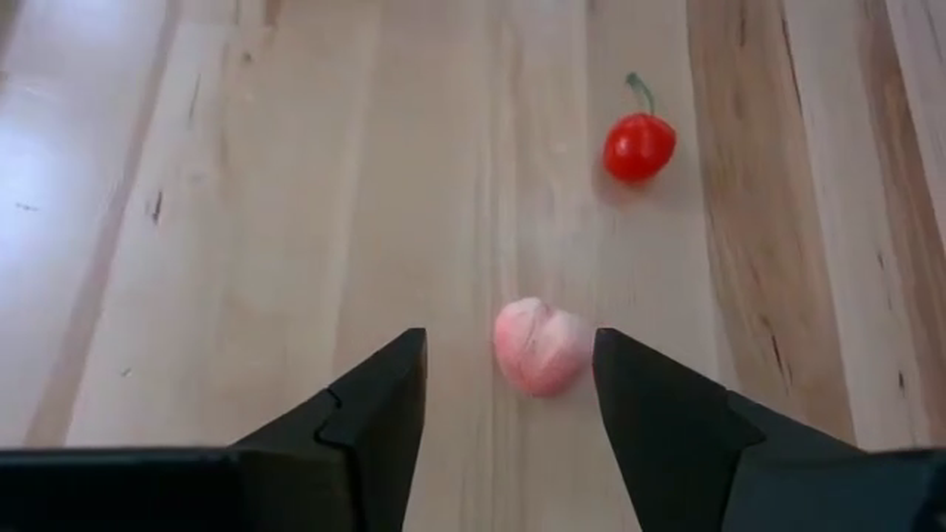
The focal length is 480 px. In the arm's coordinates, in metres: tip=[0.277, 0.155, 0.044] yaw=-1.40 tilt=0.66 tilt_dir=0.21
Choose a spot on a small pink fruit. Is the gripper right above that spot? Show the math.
Small pink fruit: at (540, 348)
Going straight down, the gripper lands at: (513, 371)
Error right in the image ≈ 0.008 m
Error up in the image ≈ 0.006 m
Image right, in the arm's axes = (cos(yaw), sin(yaw)) = (cos(-1.40), sin(-1.40)) = (0.170, -0.985)
Image up, in the arm's axes = (-sin(yaw), cos(yaw)) = (0.985, 0.170)
Move = error right × image right + error up × image up = 0.008 × (0.170, -0.985) + 0.006 × (0.985, 0.170) = (0.007, -0.007) m
Goal = tip + move = (0.277, 0.155) + (0.007, -0.007) = (0.284, 0.148) m
Length of the move = √(0.007² + (-0.007)²) = 0.010 m
Lined up (within 0.02 m)? 0.010 < 0.02, so yes
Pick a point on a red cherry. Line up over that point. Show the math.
Red cherry: at (637, 145)
Going straight down, the gripper lands at: (513, 371)
Error right in the image ≈ 0.046 m
Error up in the image ≈ 0.078 m
Image right, in the arm's axes = (cos(yaw), sin(yaw)) = (cos(-1.40), sin(-1.40)) = (0.170, -0.985)
Image up, in the arm's axes = (-sin(yaw), cos(yaw)) = (0.985, 0.170)
Move = error right × image right + error up × image up = 0.046 × (0.170, -0.985) + 0.078 × (0.985, 0.170) = (0.085, -0.032) m
Goal = tip + move = (0.277, 0.155) + (0.085, -0.032) = (0.362, 0.123) m
Length of the move = √(0.085² + (-0.032)²) = 0.091 m
Lined up before moving (within 0.02 m)? 0.091 ≥ 0.02, so no
